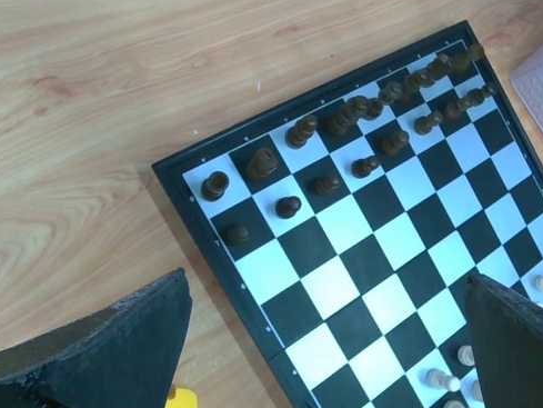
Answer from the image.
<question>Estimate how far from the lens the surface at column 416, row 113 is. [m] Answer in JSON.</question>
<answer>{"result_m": 0.405}</answer>
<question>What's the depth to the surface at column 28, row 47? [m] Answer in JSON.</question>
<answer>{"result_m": 0.354}</answer>
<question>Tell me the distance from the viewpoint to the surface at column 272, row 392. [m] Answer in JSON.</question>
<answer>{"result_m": 0.355}</answer>
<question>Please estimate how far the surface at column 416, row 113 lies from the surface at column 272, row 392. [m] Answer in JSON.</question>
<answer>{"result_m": 0.256}</answer>
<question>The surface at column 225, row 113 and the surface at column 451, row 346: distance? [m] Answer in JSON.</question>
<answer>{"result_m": 0.261}</answer>
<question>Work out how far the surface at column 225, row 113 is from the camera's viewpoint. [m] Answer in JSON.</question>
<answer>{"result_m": 0.382}</answer>
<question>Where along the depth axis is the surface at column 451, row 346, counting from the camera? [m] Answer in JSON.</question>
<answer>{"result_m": 0.376}</answer>
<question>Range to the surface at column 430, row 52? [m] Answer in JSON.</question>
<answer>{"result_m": 0.419}</answer>
